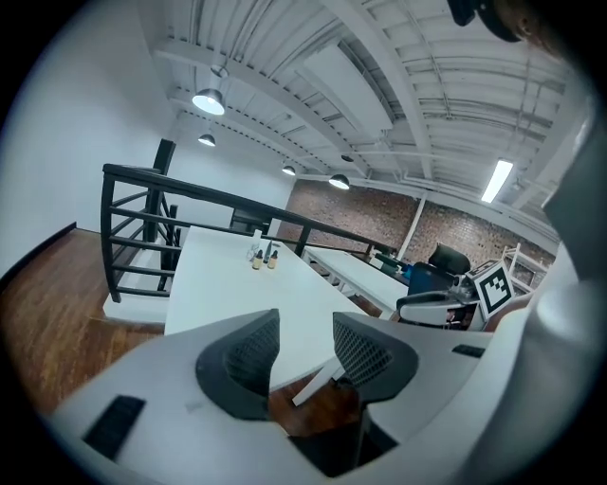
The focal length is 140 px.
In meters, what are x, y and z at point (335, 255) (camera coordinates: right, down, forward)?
(0.258, 0.153, 1.294)

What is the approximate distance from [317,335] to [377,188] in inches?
182.40

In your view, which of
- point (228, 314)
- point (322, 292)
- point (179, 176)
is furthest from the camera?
point (179, 176)

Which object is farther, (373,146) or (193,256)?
(373,146)

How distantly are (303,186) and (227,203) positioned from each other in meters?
5.991

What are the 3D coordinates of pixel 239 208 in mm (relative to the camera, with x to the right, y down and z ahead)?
(-430, -190, 852)

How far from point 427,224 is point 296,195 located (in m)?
5.327

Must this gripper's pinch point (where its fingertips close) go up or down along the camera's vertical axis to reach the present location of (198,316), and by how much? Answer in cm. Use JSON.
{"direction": "down", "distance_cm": 11.7}

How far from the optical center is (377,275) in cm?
112.6

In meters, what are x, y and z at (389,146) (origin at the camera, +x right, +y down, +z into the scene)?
(1.647, -1.858, 2.353)

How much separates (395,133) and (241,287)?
10.837 feet

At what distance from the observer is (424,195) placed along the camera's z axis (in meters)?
2.946

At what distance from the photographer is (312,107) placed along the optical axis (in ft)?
7.423

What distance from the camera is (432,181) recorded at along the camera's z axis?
254.1 cm

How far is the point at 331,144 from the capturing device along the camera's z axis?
9.801 feet

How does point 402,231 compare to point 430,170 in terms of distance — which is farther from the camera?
point 402,231

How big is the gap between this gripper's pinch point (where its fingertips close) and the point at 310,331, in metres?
0.302

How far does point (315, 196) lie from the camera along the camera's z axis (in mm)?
5756

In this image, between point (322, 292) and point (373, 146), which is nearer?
point (322, 292)

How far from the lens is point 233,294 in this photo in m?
0.365

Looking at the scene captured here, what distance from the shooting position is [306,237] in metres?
1.291

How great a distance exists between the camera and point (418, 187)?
3.076 metres

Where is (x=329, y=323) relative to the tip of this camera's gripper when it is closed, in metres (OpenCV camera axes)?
(0.060, 0.207, 0.288)

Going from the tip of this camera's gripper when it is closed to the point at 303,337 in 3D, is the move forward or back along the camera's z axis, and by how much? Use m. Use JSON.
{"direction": "forward", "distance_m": 0.203}

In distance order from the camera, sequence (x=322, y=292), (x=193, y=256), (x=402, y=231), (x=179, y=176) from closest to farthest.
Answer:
(x=193, y=256)
(x=322, y=292)
(x=402, y=231)
(x=179, y=176)

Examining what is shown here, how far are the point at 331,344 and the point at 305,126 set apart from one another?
4140 mm

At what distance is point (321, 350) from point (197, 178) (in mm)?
6030
